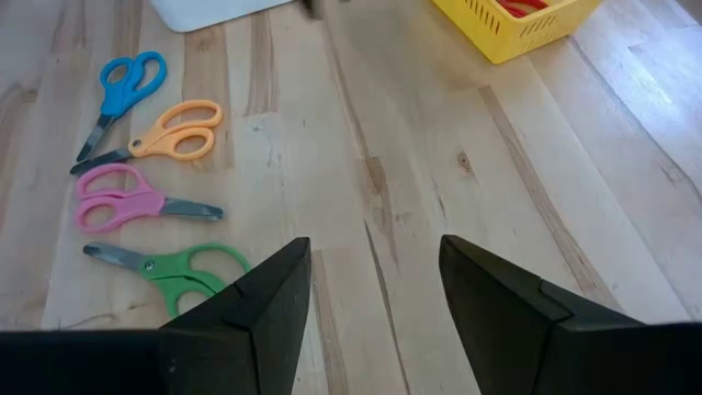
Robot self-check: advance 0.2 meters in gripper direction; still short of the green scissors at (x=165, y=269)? no
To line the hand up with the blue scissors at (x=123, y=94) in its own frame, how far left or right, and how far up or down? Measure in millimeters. 209 millimeters to the left / 29 millimeters up
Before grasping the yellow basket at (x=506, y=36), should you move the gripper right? yes
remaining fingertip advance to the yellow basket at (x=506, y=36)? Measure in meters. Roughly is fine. 0.21 meters
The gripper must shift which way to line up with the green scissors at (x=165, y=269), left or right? left
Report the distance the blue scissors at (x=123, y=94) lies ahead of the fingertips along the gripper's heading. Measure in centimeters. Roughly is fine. 22 centimeters
